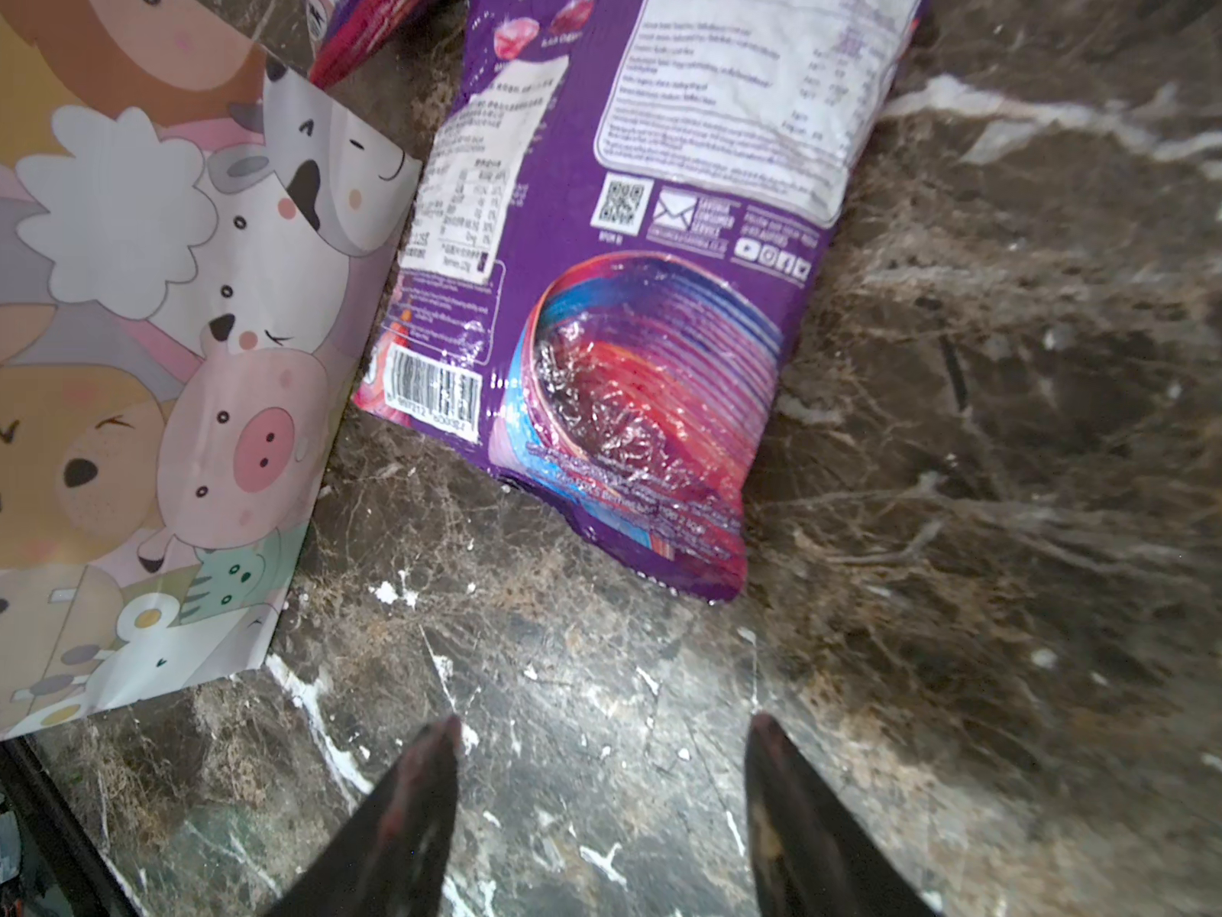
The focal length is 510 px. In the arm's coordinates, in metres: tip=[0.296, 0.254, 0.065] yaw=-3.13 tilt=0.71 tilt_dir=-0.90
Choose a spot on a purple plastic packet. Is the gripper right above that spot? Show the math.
Purple plastic packet: pixel (654, 135)
Going straight down, the gripper lands at: (683, 662)
Offset right in the picture: about 0.006 m (measured parallel to the ground, though from here the point appears left of the landing spot)
Offset up in the picture: about 0.118 m
Picture right, in the arm's axes = (cos(yaw), sin(yaw)) = (cos(-3.13), sin(-3.13)) = (-1.000, -0.012)
Picture up, in the arm's axes = (-sin(yaw), cos(yaw)) = (0.012, -1.000)
Move = offset right * picture right + offset up * picture up = 0.006 * (-1.000, -0.012) + 0.118 * (0.012, -1.000) = (-0.005, -0.118) m
Target = tip + move = (0.296, 0.254) + (-0.005, -0.118) = (0.291, 0.136) m
Length of the move = sqrt((-0.005)^2 + (-0.118)^2) = 0.118 m
Lined up (within 0.02 m)? 0.118 >= 0.02, so no
